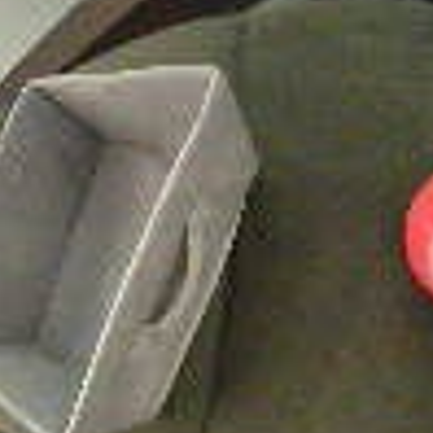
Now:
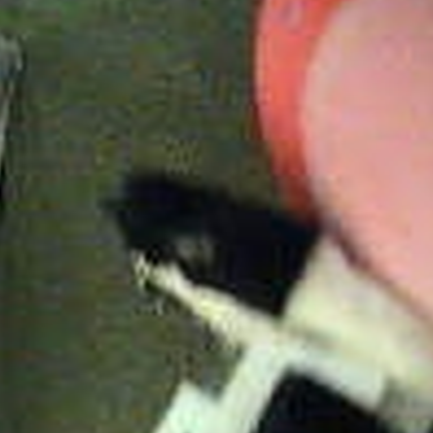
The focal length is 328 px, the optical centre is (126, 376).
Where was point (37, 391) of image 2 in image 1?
[254, 337]
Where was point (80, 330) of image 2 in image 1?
[291, 307]
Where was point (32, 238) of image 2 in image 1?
[265, 265]
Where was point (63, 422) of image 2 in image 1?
[271, 351]
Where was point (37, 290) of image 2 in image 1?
[265, 288]
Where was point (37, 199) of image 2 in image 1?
[270, 248]
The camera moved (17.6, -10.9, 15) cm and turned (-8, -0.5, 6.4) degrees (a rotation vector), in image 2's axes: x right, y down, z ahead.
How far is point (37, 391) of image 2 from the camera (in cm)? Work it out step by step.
Same point in image 1: (254, 337)
Lens distortion: too large to triangulate
Estimated depth ≈ 16.9 cm
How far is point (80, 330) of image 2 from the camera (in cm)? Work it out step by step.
Same point in image 1: (291, 307)
Lens distortion: too large to triangulate
Estimated depth ≈ 13.9 cm
